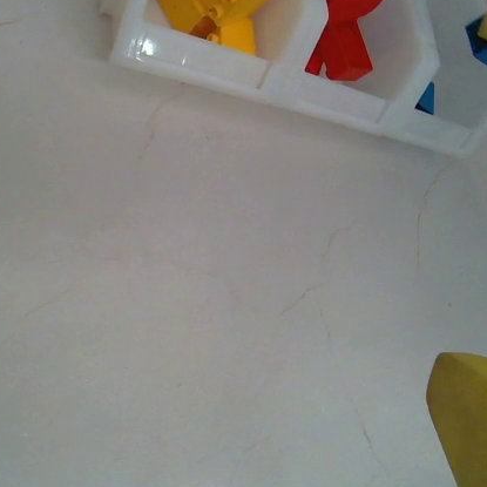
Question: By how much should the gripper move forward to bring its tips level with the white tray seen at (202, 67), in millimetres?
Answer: 233 millimetres.

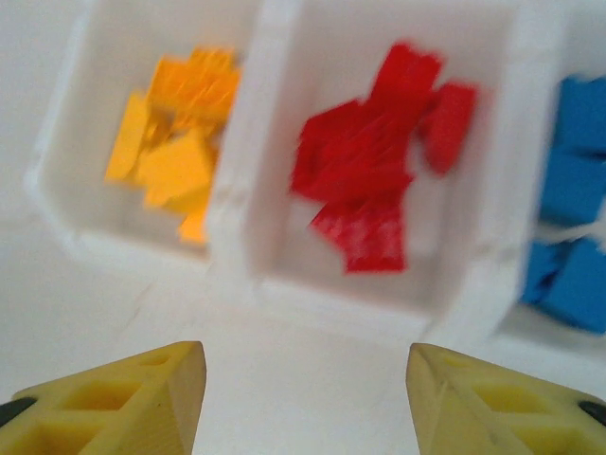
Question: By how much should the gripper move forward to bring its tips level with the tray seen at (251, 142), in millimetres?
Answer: 110 millimetres.

